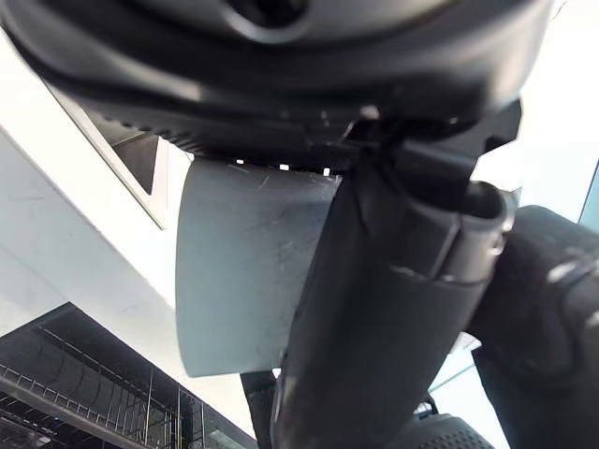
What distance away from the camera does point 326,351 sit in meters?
0.07

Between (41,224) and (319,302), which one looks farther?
(41,224)

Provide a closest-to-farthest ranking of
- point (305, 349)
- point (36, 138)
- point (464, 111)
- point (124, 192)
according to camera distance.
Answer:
point (464, 111) < point (305, 349) < point (36, 138) < point (124, 192)

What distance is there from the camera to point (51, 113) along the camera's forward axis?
168mm

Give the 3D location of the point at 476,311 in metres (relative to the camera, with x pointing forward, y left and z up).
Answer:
(0.065, -0.037, -0.017)

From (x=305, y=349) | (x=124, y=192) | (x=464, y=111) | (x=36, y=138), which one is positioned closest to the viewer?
(x=464, y=111)

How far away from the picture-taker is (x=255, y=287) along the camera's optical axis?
0.282 feet

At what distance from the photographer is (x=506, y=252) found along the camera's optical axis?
6.0 centimetres

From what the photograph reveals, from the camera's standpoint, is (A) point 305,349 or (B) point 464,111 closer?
(B) point 464,111

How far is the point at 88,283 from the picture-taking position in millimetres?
166

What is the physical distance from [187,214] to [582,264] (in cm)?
9.3

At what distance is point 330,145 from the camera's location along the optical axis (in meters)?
0.07

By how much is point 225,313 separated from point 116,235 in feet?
0.40

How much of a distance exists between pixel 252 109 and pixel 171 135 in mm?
30

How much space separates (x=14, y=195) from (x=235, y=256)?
129mm

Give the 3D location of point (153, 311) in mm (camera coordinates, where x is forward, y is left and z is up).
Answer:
(193, 108, -51)

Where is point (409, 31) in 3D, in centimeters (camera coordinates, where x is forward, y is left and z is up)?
(4.0, -1.4, 2.9)

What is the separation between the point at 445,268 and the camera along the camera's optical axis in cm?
5.1

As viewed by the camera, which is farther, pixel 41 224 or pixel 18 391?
pixel 18 391

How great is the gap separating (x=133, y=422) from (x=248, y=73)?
418 mm

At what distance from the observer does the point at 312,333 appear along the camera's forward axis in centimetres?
6.8

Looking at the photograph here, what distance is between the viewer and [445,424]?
0.10 metres

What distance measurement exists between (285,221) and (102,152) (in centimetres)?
18.9
